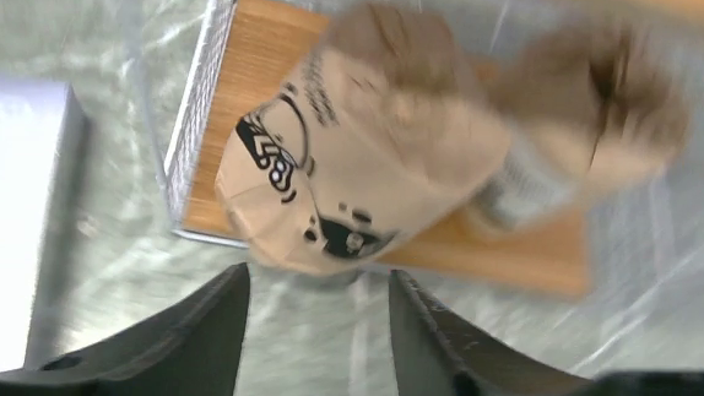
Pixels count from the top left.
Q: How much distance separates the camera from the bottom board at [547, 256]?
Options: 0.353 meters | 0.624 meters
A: 0.353 meters
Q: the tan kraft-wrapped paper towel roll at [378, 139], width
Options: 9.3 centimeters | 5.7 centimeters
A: 9.3 centimeters
